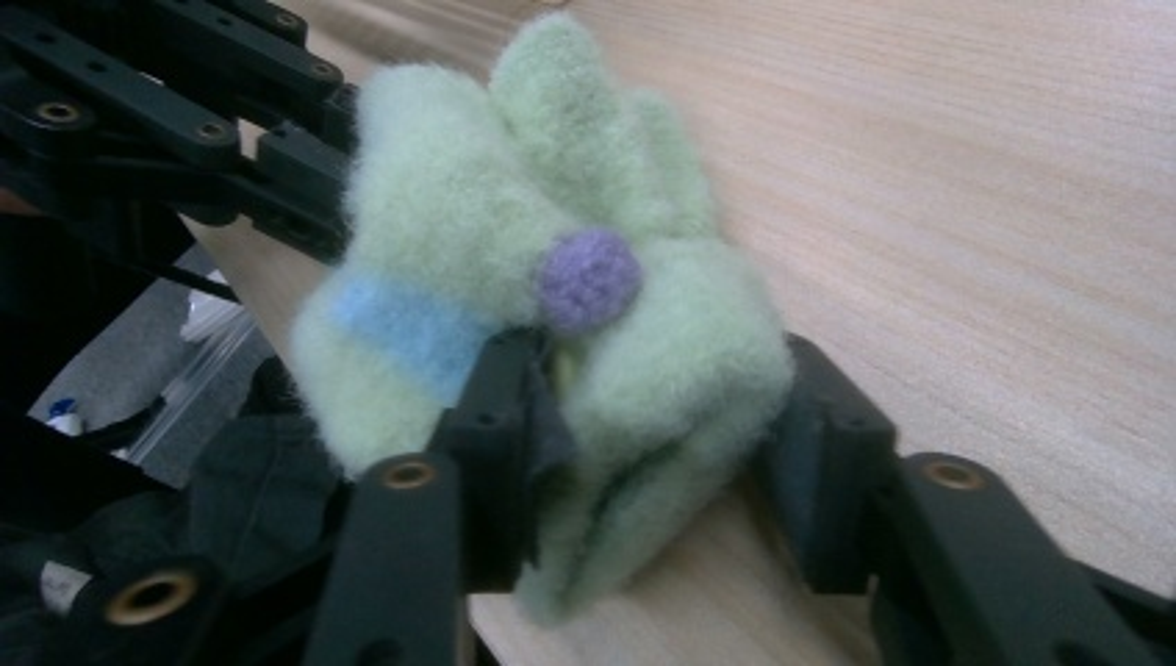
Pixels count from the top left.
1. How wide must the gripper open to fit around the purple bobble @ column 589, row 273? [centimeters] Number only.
1.5
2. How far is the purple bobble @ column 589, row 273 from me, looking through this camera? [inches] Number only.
3.4
